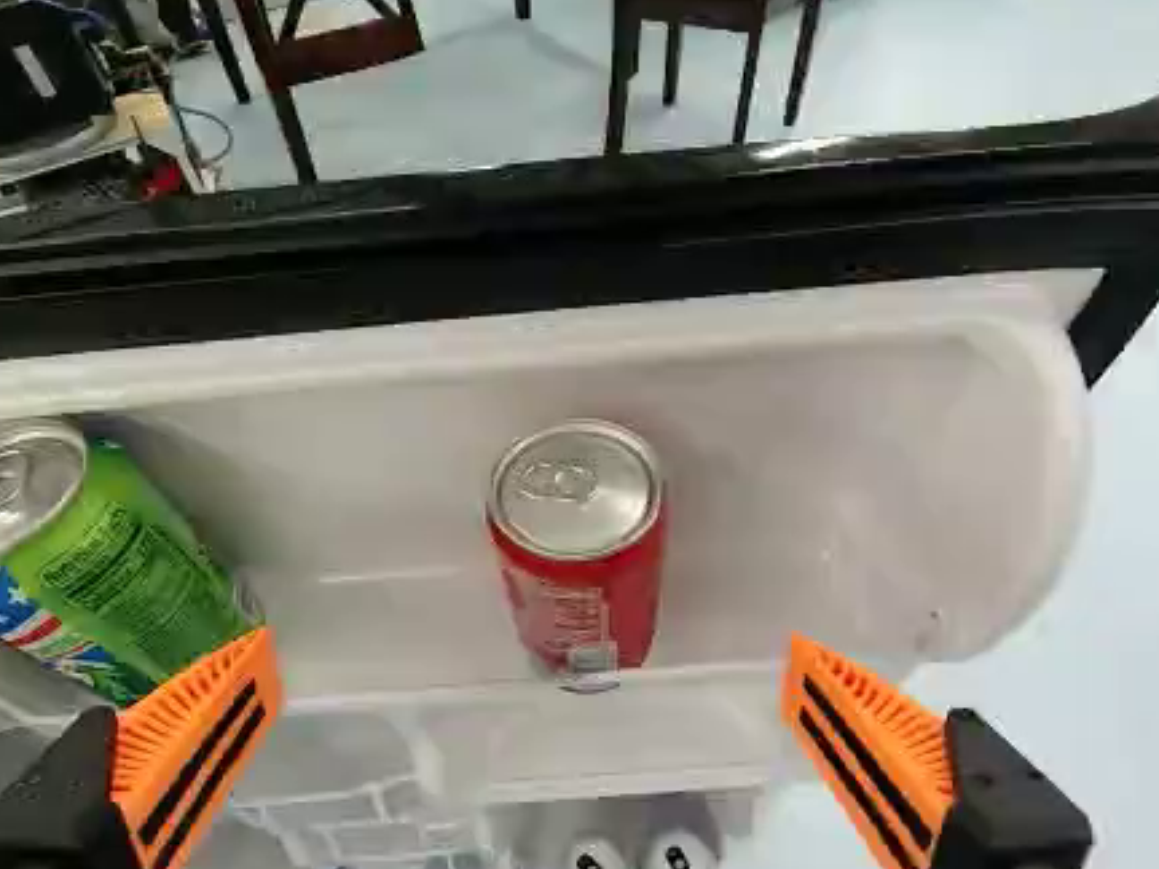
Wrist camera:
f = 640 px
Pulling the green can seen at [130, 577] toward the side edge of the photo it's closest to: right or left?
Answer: left
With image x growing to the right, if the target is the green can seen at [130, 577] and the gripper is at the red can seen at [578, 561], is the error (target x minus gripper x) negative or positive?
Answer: negative
